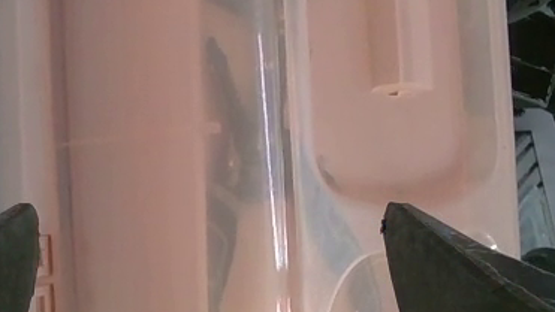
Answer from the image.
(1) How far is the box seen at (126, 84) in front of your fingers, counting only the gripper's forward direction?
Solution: about 7 cm
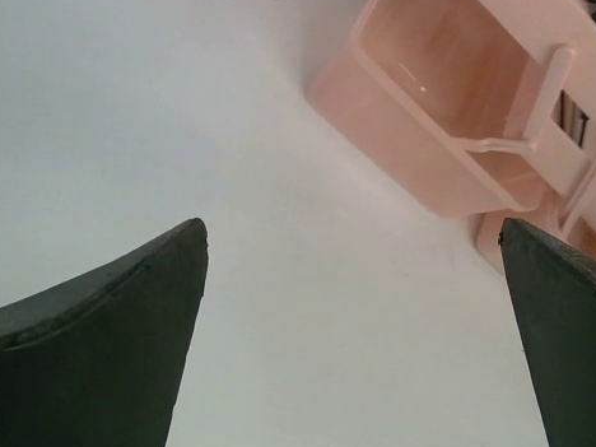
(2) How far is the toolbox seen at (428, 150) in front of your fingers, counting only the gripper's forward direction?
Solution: about 19 cm
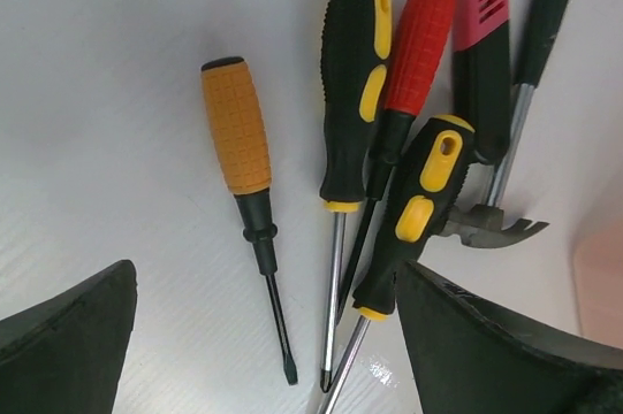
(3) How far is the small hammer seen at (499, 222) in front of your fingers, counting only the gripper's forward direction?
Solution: about 7 cm
